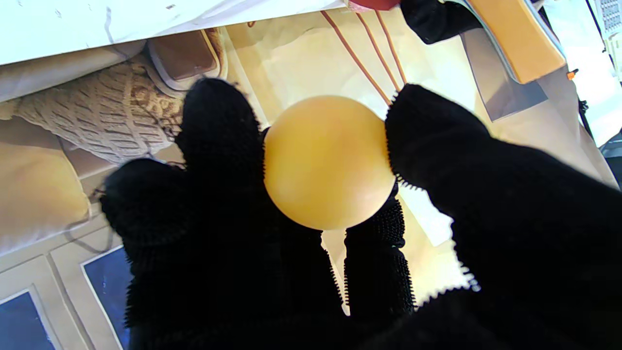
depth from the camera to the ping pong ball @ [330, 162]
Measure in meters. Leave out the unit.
0.087
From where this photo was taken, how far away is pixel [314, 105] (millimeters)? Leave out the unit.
95
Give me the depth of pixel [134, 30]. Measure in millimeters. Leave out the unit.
354
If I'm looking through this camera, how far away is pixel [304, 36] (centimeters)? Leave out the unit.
55.6
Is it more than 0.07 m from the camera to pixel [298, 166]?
Yes
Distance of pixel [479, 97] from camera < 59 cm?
No
